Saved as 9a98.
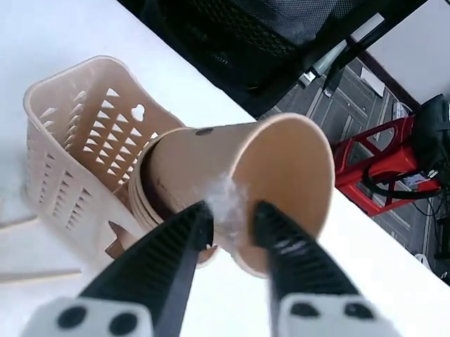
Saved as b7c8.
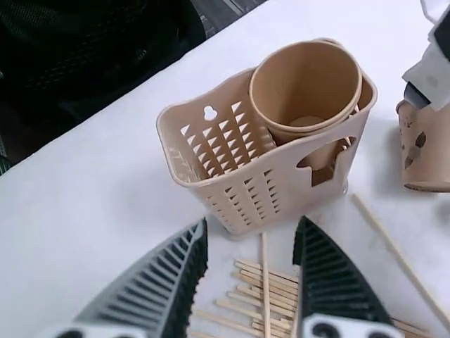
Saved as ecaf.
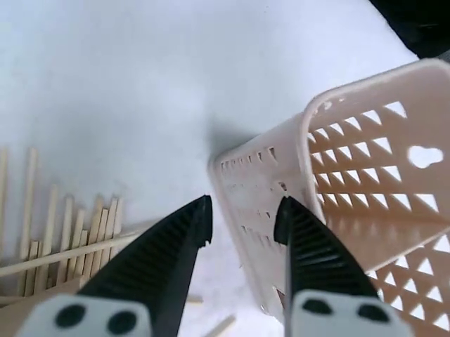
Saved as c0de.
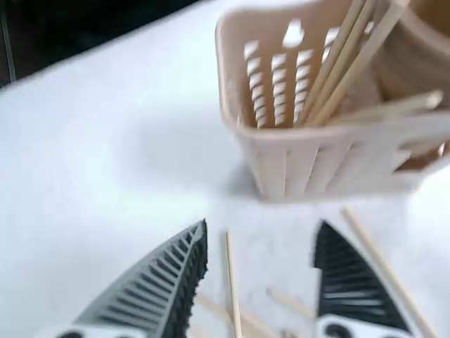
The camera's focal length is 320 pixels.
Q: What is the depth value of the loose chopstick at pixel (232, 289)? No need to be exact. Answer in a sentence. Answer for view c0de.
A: The estimated depth of the loose chopstick at pixel (232, 289) from the camera is 26 centimeters.
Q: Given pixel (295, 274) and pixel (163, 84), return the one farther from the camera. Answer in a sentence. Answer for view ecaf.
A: Of pixel (295, 274) and pixel (163, 84), the one farther from the camera is pixel (163, 84).
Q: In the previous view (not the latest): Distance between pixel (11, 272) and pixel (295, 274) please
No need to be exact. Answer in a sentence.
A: The distance of pixel (11, 272) from pixel (295, 274) is about 22 centimeters.
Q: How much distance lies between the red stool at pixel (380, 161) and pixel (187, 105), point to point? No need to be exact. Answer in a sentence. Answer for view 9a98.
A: The Euclidean distance from the red stool at pixel (380, 161) to pixel (187, 105) measures 114 centimeters.
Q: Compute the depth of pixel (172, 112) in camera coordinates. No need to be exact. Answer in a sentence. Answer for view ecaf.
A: The camera is separated from pixel (172, 112) by 26 centimeters.
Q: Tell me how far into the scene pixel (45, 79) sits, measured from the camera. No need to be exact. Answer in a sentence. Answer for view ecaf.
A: From where the picture was taken, pixel (45, 79) is about 24 centimeters away.
